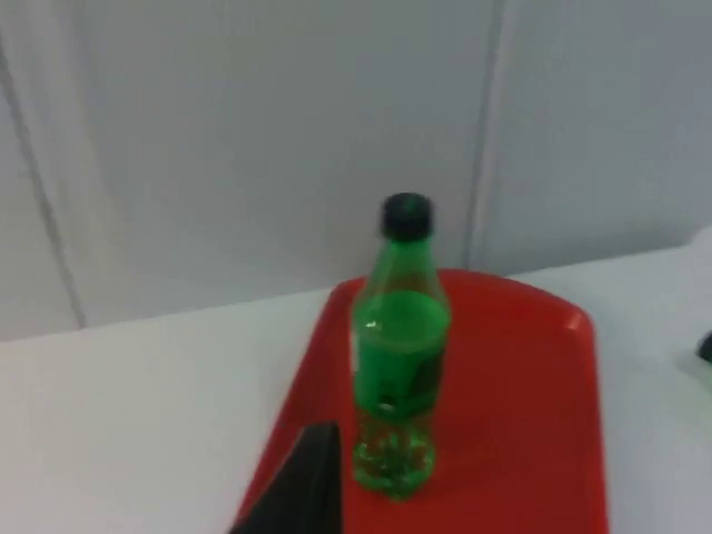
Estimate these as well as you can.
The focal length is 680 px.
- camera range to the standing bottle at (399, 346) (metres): 0.41
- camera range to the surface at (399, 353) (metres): 0.41
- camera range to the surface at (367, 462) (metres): 0.50
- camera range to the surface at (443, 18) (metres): 0.57
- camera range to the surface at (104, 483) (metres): 0.52
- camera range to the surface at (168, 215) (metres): 0.62
